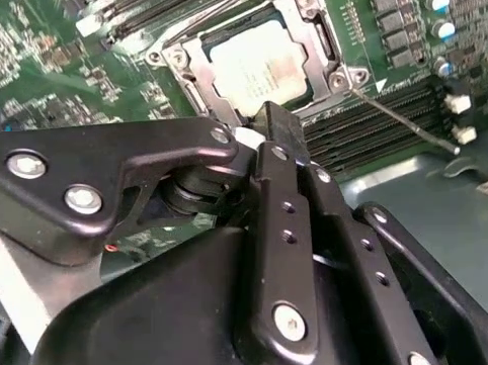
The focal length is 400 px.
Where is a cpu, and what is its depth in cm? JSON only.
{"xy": [251, 70], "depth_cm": 20.5}
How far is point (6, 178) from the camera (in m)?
0.067
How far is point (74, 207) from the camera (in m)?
0.069
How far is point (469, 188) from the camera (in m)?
0.209
